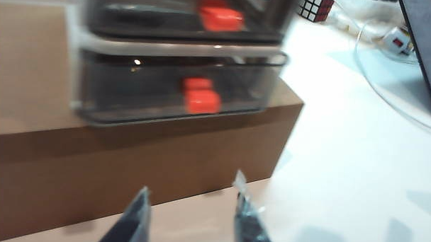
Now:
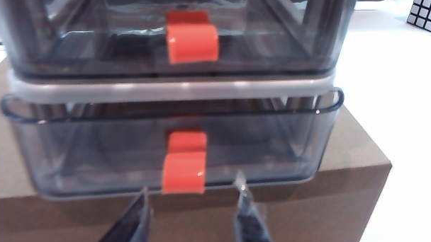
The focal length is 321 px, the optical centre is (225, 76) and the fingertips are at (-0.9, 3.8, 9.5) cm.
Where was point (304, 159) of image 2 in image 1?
[261, 98]
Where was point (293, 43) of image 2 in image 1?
[257, 23]
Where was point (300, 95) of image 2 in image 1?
[264, 56]
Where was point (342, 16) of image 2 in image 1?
[291, 10]
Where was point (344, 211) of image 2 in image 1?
[275, 134]
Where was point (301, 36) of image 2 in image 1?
[263, 19]
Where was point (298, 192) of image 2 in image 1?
[251, 122]
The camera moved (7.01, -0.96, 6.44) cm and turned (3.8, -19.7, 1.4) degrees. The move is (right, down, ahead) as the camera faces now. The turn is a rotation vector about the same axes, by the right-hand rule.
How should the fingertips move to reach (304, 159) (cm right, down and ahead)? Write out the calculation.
Same point in image 1: (261, 98)
Lens distortion: small
Without the rotation = (261, 98) rotated by (-3.8, 19.7, -1.4) degrees = (384, 121)
Disparity in x = 384 - 304 = 80 px
Pixels from centre = 384 - 225 = 159 px
Depth = (focal length · move right - pixels from centre · move ahead) / disparity = (321 · 7.01 - 159 · 6.44) / 80 = (2250.21 - 1023.96) / 80 = 1226.25 / 80 = 15.3 cm
Right of the camera = (x - centre x) · depth / focal length = (304 - 225) · 15.3 / 321 = 3.8 cm
Down from the camera = (y - centre y) · depth / focal length = (159 - 76) · 15.3 / 321 = 4.0 cm
Offset = (right, down, depth) - fingertips = (3.8, 4.0, 15.3) - (-0.9, 3.8, 9.5) = (4.7, 0.2, 5.8) cm
Would closing now pinch that exact spot? no
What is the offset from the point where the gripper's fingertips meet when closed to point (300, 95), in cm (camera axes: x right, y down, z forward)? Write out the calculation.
Same point in image 1: (264, 56)
Lens distortion: small
Without the rotation = (264, 56) rotated by (-3.8, 19.7, -1.4) degrees = (385, 74)
Disparity in x = 385 - 300 = 85 px
Pixels from centre = 385 - 225 = 160 px
Depth = (focal length · move right - pixels from centre · move ahead) / disparity = (321 · 7.01 - 160 · 6.44) / 85 = (2250.21 - 1030.4) / 85 = 1219.81 / 85 = 14.4 cm
Right of the camera = (x - centre x) · depth / focal length = (300 - 225) · 14.4 / 321 = 3.4 cm
Down from the camera = (y - centre y) · depth / focal length = (95 - 76) · 14.4 / 321 = 0.9 cm
Offset = (right, down, depth) - fingertips = (3.4, 0.9, 14.4) - (-0.9, 3.8, 9.5) = (4.3, -2.9, 4.9) cm
Would closing now pinch that exact spot? no
